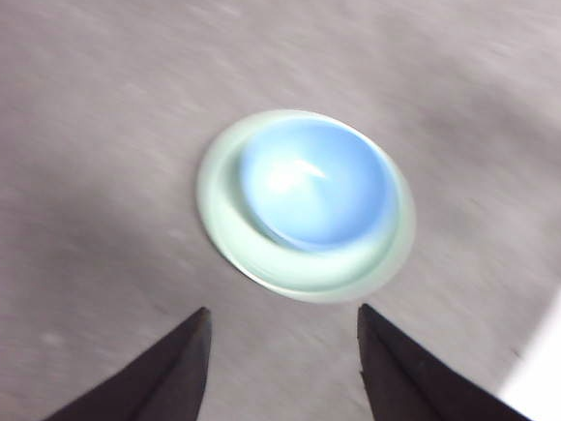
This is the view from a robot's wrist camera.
<question>Please report the distance between the lens and pixel <80, 414>.
1) 0.13m 2) 0.04m 3) 0.02m 4) 0.07m</question>
<answer>4) 0.07m</answer>
<question>Please report the distance between the lens and pixel <87, 80>.
1) 0.46m 2) 0.65m</question>
<answer>1) 0.46m</answer>
<question>Please report the distance between the lens and pixel <278, 34>.
1) 0.27m 2) 0.78m 3) 0.55m 4) 0.38m</question>
<answer>3) 0.55m</answer>
<question>Please report the distance between the lens and pixel <50, 278>.
1) 0.15m 2) 0.56m 3) 0.24m 4) 0.36m</question>
<answer>4) 0.36m</answer>
<question>Please report the distance between the lens and pixel <541, 149>.
1) 0.55m 2) 0.90m</question>
<answer>1) 0.55m</answer>
<question>Please report the distance between the lens and pixel <425, 286>.
1) 0.43m 2) 0.81m</question>
<answer>1) 0.43m</answer>
<question>Taking 0.2m as the threshold, is pixel <176, 67> beyond it from the camera?
1) No 2) Yes</question>
<answer>2) Yes</answer>
